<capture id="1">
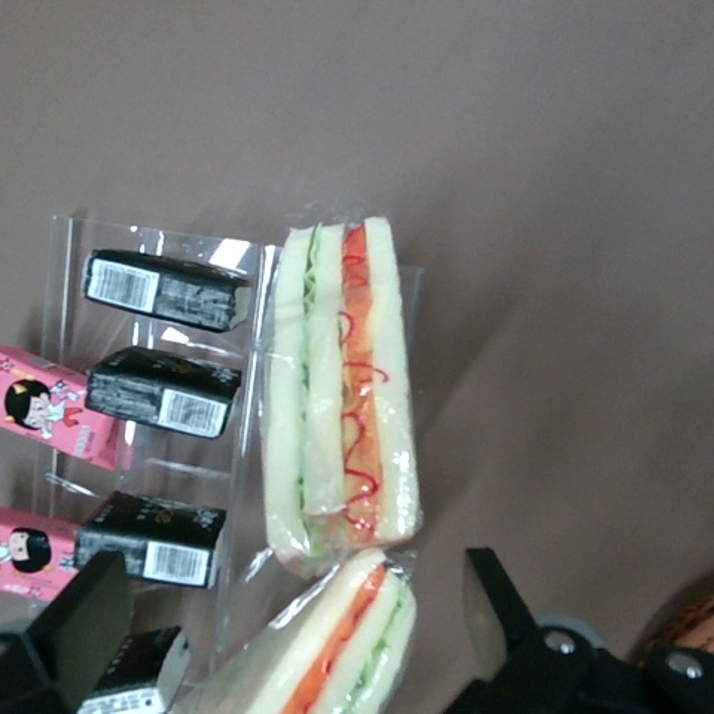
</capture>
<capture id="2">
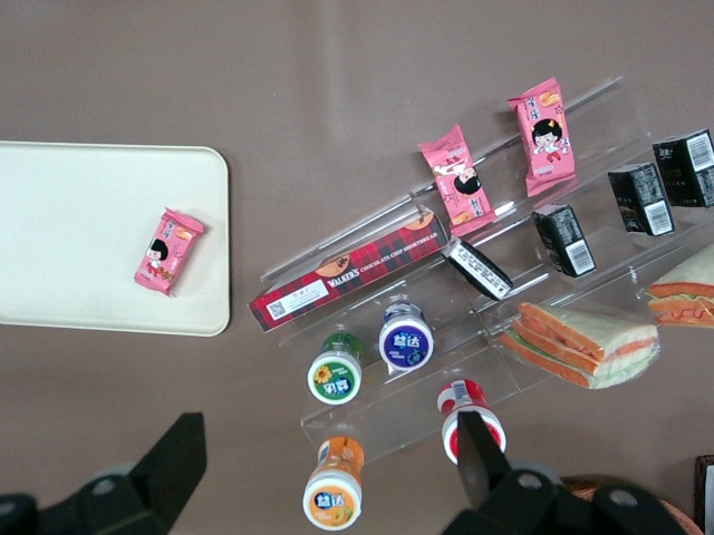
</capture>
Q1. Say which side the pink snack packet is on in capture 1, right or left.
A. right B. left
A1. B. left

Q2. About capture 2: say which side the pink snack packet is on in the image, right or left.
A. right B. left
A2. B. left

